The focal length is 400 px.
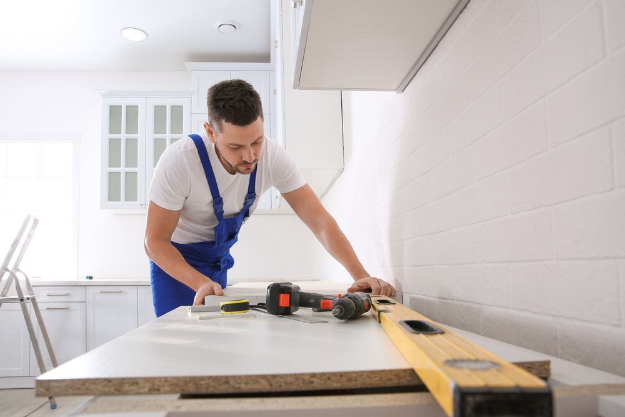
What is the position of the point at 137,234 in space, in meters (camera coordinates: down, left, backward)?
(0.26, 1.72, -3.93)

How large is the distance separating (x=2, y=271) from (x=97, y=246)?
100cm

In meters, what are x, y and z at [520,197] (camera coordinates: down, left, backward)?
(-0.02, -0.38, -0.74)

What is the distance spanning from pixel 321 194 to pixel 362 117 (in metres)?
1.35

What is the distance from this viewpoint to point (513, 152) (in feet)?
2.48

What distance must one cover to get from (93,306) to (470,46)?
3.45m

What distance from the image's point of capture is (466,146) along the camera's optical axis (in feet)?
3.08

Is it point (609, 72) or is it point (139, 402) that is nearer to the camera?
point (139, 402)

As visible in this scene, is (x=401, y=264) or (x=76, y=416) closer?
(x=76, y=416)

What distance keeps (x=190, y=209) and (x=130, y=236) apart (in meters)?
2.68

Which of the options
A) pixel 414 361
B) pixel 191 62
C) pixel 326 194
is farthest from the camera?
pixel 191 62

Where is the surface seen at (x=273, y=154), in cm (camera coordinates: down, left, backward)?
(-22, 16, -164)

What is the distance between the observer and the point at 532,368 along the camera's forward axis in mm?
453

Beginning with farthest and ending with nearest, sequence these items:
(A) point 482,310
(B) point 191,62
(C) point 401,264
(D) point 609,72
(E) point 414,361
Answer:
(B) point 191,62, (C) point 401,264, (A) point 482,310, (D) point 609,72, (E) point 414,361

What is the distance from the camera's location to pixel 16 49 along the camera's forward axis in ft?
12.2

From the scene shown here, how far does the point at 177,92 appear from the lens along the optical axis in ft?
12.2

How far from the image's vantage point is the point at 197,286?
4.32 ft

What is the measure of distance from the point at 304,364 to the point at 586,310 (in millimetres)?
428

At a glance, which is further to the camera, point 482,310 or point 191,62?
point 191,62

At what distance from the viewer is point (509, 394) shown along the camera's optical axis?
12.0 inches

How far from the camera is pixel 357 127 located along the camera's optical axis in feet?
6.70

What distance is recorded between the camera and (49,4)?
3146 millimetres

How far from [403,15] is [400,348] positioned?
791 millimetres
